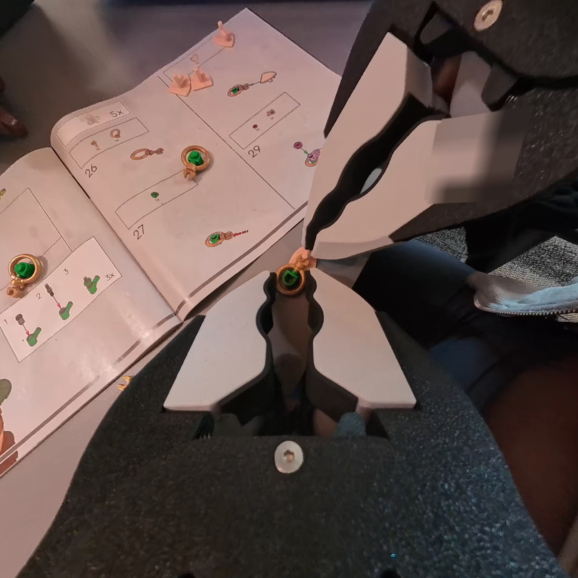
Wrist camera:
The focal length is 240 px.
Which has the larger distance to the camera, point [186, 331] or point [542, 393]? point [542, 393]
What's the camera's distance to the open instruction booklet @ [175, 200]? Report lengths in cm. Around 16.6 centimeters.
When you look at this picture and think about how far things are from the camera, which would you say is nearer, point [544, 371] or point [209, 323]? Point [209, 323] is the nearer one.
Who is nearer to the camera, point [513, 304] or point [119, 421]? Looks like point [119, 421].
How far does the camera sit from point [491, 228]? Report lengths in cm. Depth: 25.9 centimeters.
